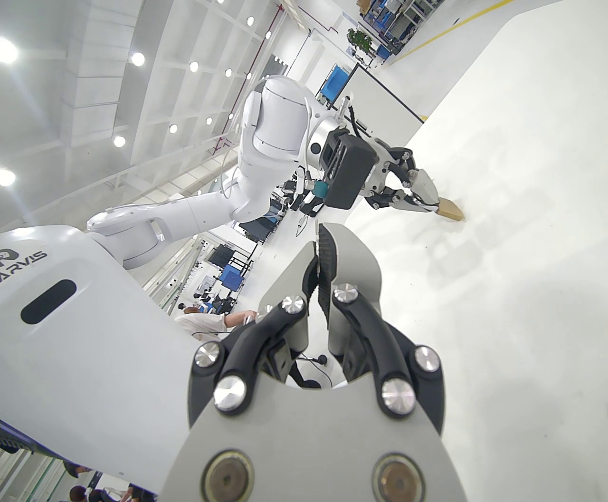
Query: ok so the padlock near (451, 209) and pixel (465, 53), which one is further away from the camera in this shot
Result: Pixel (465, 53).
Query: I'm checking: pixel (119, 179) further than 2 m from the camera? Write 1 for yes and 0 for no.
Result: 1
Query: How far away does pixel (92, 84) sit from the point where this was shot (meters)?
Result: 2.84 m.
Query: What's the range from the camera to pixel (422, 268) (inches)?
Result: 12 in.
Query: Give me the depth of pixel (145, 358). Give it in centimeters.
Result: 30 cm.
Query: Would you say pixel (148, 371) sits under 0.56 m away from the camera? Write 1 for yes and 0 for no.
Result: 1
